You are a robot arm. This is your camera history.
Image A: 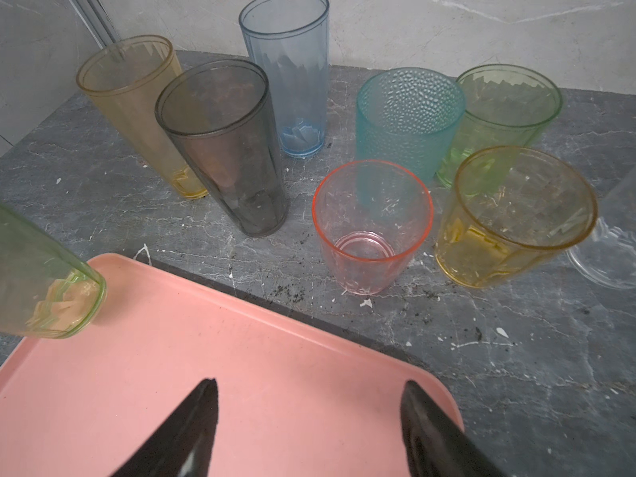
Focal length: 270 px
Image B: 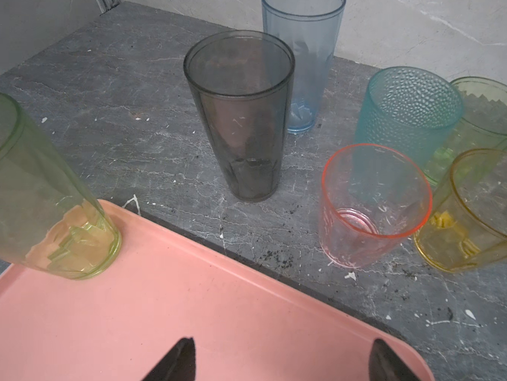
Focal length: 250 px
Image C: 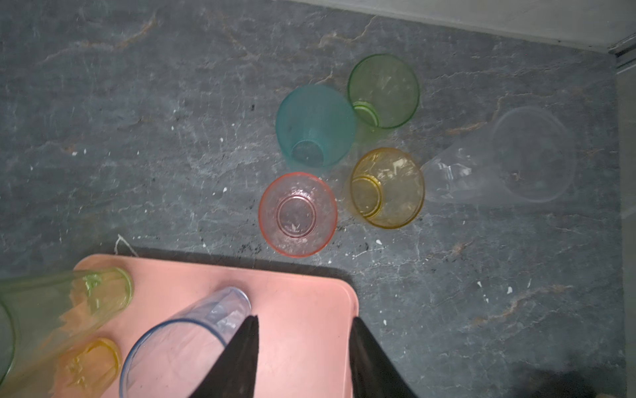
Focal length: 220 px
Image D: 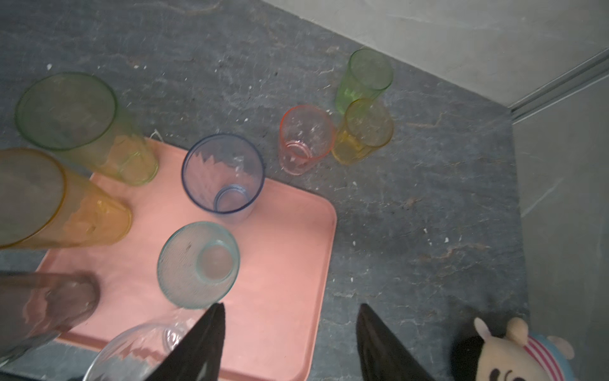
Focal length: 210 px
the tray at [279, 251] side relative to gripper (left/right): left
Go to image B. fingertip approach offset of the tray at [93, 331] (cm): 8.9
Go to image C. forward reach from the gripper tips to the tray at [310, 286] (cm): 16.6
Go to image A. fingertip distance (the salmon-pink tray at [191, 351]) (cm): 18.4
